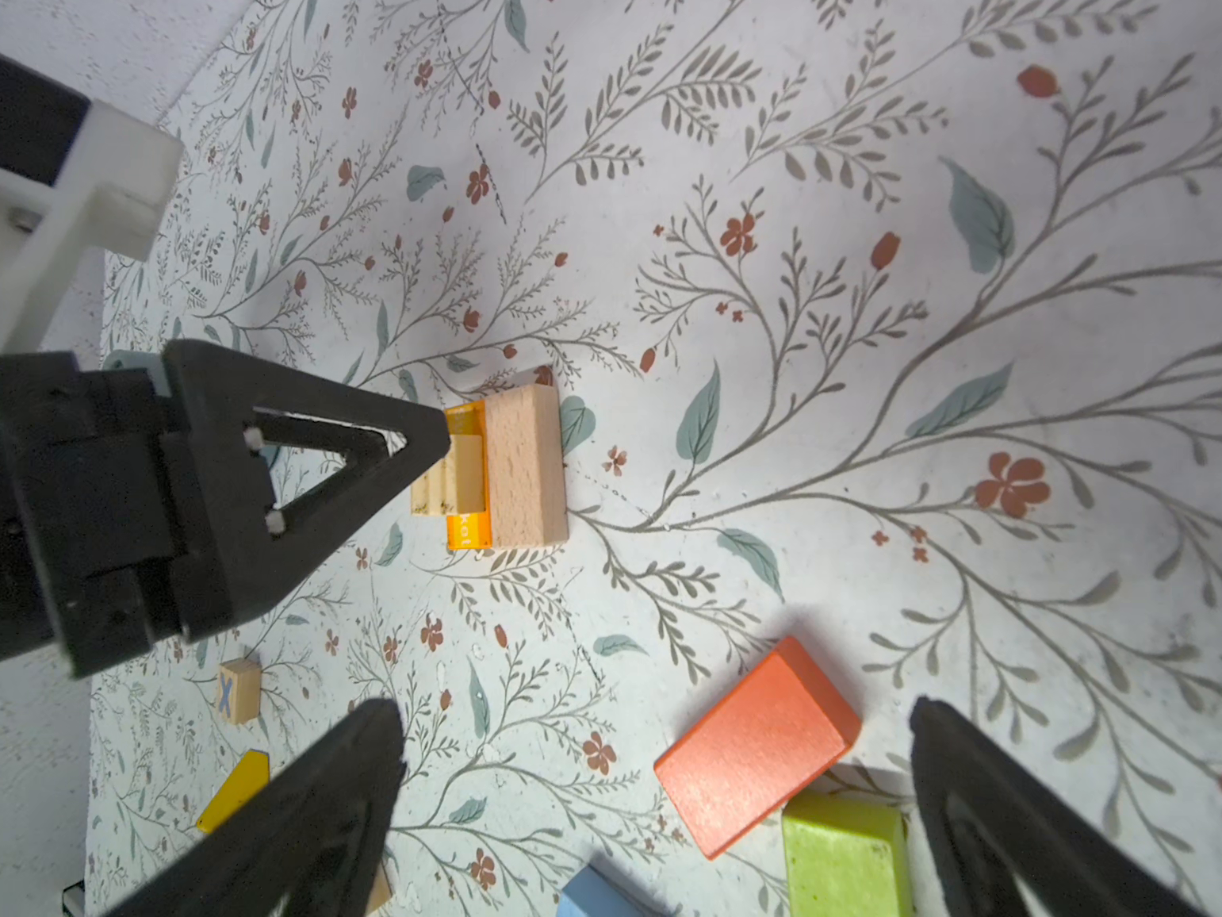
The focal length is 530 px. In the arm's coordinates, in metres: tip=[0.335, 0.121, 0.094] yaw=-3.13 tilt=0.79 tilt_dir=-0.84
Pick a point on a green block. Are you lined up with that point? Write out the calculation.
Green block: at (846, 856)
Where the gripper would land if lowered straight down: (798, 631)
Error right in the image ≈ 0.013 m
Error up in the image ≈ -0.050 m
Image right, in the arm's axes = (cos(yaw), sin(yaw)) = (cos(-3.13), sin(-3.13)) = (-1.000, -0.012)
Image up, in the arm's axes = (-sin(yaw), cos(yaw)) = (0.012, -1.000)
Move = error right · image right + error up · image up = 0.013 · (-1.000, -0.012) + (-0.050) · (0.012, -1.000) = (-0.014, 0.050) m
Goal = tip + move = (0.335, 0.121) + (-0.014, 0.050) = (0.321, 0.171) m
Length of the move = √((-0.014)² + 0.050²) = 0.052 m
Lined up (within 0.02 m)? 0.052 ≥ 0.02, so no
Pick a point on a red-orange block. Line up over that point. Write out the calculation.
Red-orange block: at (759, 739)
Where the gripper would land if lowered straight down: (798, 631)
Error right in the image ≈ -0.009 m
Error up in the image ≈ -0.027 m
Image right, in the arm's axes = (cos(yaw), sin(yaw)) = (cos(-3.13), sin(-3.13)) = (-1.000, -0.012)
Image up, in the arm's axes = (-sin(yaw), cos(yaw)) = (0.012, -1.000)
Move = error right · image right + error up · image up = -0.009 · (-1.000, -0.012) + (-0.027) · (0.012, -1.000) = (0.009, 0.027) m
Goal = tip + move = (0.335, 0.121) + (0.009, 0.027) = (0.344, 0.148) m
Length of the move = √(0.009² + 0.027²) = 0.028 m
Lined up already (within 0.02 m)? 0.028 ≥ 0.02, so no
